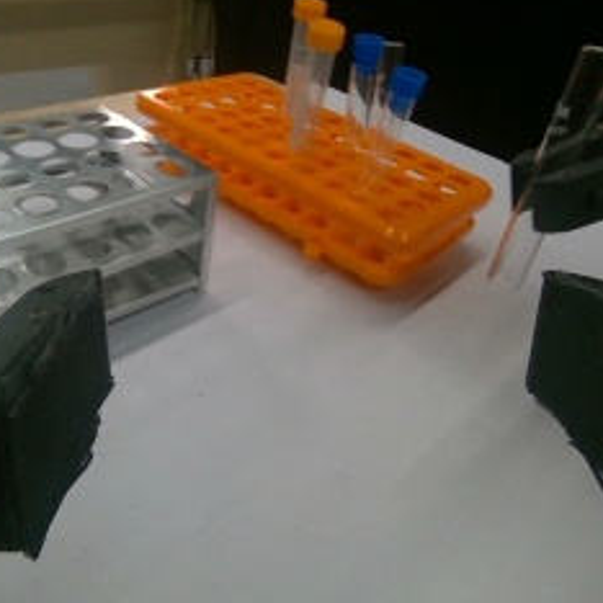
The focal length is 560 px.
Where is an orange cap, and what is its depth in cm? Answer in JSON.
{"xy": [325, 29], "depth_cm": 31.6}
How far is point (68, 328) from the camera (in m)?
0.08
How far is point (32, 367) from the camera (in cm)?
7.3
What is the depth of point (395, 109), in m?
0.29
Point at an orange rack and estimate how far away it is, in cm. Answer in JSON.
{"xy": [377, 225], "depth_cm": 31.4}
